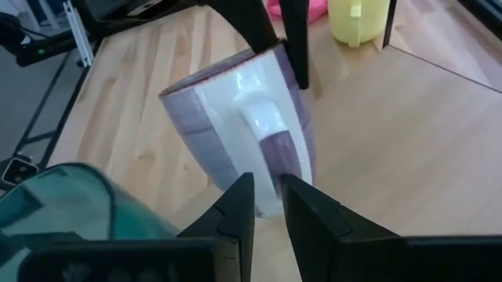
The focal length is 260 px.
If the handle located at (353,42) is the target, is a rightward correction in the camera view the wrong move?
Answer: no
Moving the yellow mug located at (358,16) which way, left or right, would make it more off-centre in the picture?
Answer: right
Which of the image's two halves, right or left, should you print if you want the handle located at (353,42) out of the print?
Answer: left
